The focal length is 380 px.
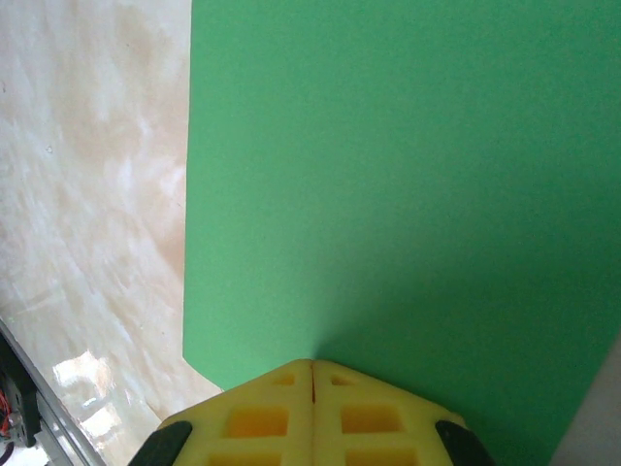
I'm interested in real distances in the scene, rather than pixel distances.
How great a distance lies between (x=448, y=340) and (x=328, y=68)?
0.056 m

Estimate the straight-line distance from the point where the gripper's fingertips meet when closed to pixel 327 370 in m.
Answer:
0.011

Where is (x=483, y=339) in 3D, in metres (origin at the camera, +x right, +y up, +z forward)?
(0.030, -0.018, 0.066)

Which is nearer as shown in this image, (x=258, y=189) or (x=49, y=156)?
(x=258, y=189)

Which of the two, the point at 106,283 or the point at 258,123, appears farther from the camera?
the point at 106,283

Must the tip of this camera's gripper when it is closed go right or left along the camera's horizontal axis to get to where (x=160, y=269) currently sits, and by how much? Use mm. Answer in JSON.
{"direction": "left", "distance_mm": 52}

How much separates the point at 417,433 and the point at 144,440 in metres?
0.162

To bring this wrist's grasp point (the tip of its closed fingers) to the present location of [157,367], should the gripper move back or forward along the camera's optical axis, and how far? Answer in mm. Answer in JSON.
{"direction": "forward", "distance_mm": 56}

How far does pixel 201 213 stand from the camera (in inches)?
4.30

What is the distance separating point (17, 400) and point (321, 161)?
1.195ft

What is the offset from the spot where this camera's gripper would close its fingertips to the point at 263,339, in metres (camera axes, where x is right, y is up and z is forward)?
(-0.013, 0.008, 0.011)

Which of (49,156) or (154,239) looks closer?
(154,239)

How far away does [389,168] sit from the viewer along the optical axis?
0.070m

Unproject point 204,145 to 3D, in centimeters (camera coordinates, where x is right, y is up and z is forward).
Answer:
(-2.9, 2.5, 10.2)

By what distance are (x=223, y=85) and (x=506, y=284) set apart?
76 millimetres

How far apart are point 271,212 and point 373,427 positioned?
5.1cm

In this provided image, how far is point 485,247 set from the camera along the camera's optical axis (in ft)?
0.205

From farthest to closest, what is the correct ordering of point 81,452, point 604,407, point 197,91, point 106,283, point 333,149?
point 81,452, point 106,283, point 197,91, point 333,149, point 604,407

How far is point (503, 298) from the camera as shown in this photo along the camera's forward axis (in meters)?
0.062

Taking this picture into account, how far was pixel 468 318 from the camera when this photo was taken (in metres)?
0.067

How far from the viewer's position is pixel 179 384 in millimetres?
141

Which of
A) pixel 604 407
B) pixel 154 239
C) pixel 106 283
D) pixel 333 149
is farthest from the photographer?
pixel 106 283

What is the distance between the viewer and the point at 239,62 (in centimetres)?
8.8

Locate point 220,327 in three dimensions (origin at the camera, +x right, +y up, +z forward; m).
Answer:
(-0.027, -0.027, 0.115)

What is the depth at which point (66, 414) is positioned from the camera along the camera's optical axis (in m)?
0.253

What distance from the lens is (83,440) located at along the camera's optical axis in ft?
0.783

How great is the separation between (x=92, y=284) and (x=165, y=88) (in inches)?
4.33
